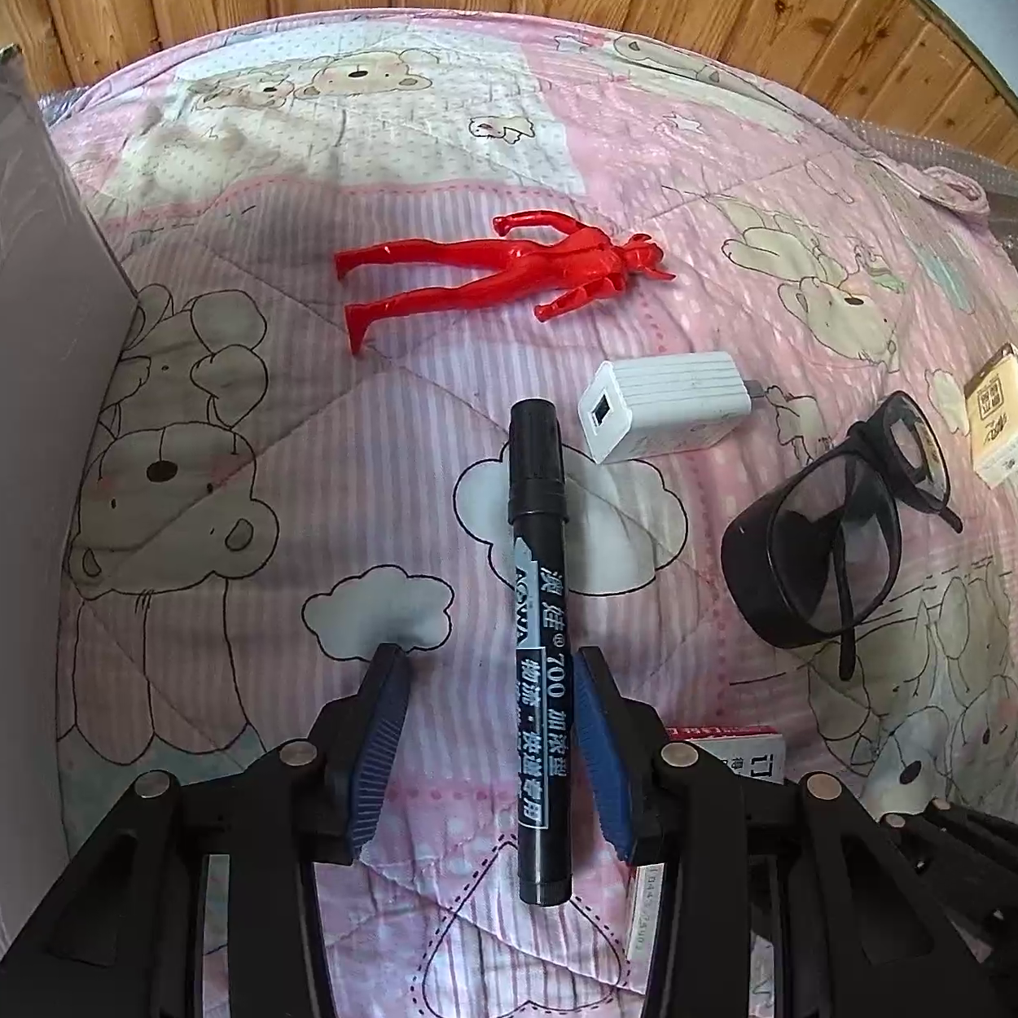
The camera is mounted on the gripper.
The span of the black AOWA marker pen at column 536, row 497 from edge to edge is 1.3 centimeters.
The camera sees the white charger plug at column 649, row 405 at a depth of 12.3 centimeters.
